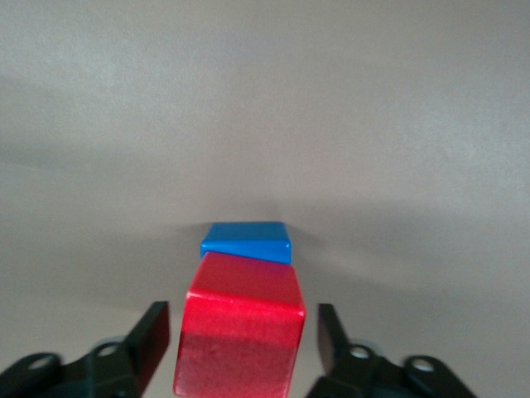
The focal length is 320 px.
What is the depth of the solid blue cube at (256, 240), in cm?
17.7
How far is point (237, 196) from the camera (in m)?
0.215
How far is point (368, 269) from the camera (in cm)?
22.7
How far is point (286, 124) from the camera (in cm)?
20.8
